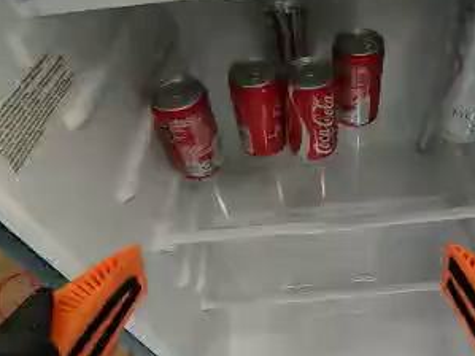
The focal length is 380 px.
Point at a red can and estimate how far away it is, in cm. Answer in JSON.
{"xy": [254, 80], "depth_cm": 38.3}
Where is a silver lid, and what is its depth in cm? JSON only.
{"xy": [177, 92], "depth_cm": 37.7}
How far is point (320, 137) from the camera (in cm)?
41.3
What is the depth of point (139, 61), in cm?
38.0
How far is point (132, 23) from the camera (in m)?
0.37
